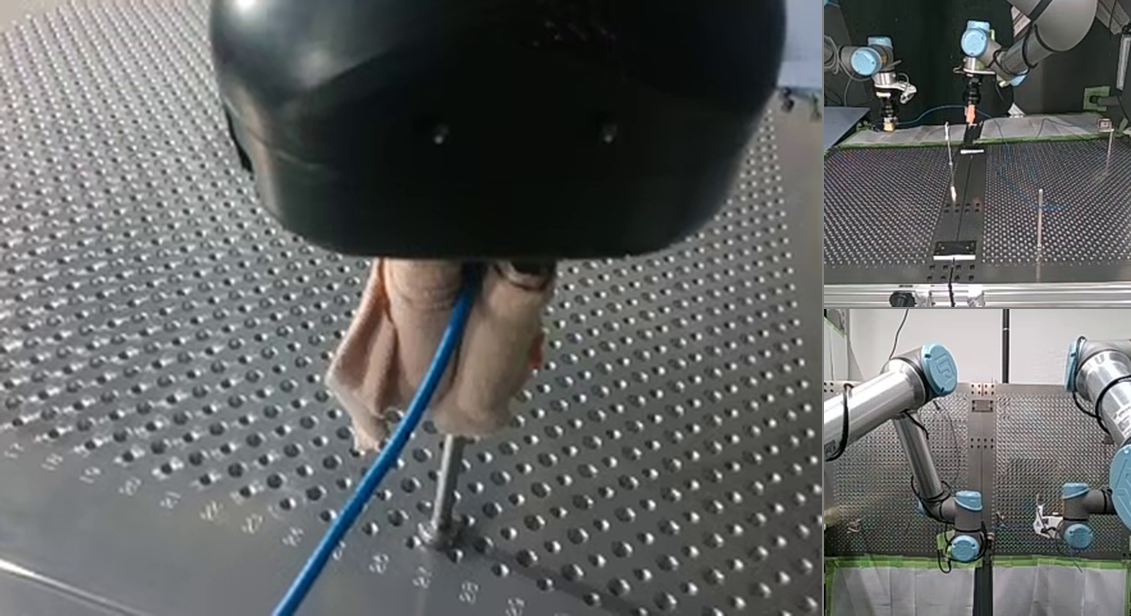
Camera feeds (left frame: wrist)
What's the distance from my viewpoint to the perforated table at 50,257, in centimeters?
It's about 48.2 centimeters away.
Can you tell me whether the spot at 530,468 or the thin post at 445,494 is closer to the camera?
That's the thin post at 445,494.
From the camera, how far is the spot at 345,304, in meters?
0.471 meters.
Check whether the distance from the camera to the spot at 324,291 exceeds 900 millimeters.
Nope
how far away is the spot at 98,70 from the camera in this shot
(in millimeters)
About 696 millimeters from the camera.
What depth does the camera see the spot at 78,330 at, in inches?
I'd estimate 17.1 inches.
